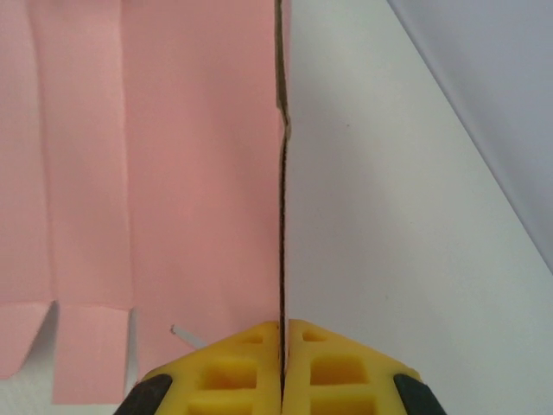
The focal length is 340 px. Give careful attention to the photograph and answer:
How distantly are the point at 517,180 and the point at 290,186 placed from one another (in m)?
0.326

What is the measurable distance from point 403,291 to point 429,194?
0.363ft

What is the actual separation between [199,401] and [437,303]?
0.298 meters

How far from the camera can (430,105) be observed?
39.4 centimetres

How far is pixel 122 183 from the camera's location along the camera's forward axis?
14.5 cm

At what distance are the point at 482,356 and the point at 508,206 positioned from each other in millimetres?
187

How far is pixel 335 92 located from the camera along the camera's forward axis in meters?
0.332

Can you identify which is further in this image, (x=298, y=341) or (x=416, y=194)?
(x=416, y=194)

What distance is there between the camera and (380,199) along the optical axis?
1.030 ft

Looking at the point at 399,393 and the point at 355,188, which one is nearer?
the point at 399,393

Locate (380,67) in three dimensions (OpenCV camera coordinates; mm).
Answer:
(114, -156, 375)

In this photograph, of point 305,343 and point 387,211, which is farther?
point 387,211

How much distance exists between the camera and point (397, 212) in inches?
12.52

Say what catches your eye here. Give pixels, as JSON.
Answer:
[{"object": "paper box", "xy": [174, 172]}]

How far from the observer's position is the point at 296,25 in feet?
1.110

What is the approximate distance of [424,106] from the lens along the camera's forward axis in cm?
38.7

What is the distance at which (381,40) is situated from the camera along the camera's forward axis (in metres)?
0.391

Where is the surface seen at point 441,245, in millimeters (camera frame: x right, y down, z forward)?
(161, 38, 330)
